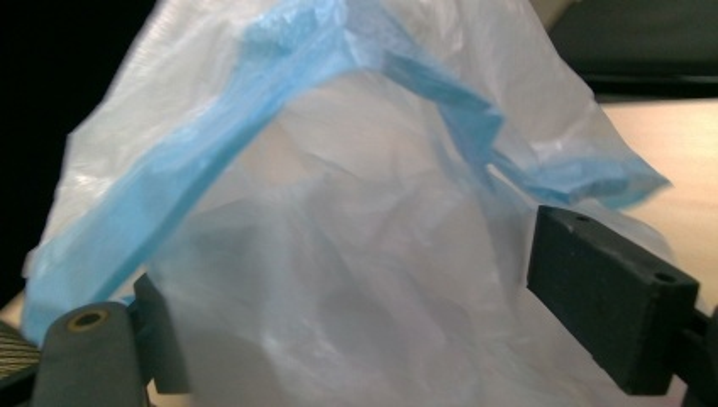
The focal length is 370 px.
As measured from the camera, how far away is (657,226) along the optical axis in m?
0.230

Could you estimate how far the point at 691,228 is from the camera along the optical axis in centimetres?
22.3

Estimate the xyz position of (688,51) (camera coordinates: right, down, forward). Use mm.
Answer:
(605, -277, 672)

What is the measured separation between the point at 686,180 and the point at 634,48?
2.144ft

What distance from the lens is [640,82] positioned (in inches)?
27.69

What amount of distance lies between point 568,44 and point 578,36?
0.037m

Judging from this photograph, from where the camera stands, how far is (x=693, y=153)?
25.8 cm

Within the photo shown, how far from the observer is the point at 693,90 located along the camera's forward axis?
2.180ft

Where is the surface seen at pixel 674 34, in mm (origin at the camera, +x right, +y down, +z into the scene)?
(619, -329, 716)

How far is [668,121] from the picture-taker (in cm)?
28.4

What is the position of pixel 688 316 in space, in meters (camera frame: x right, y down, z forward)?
(0.059, 0.020, 0.065)

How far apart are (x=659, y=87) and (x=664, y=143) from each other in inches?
22.42

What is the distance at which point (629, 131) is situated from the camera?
11.47 inches

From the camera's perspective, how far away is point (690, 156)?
0.844 feet

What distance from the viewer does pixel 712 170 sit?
0.245 meters
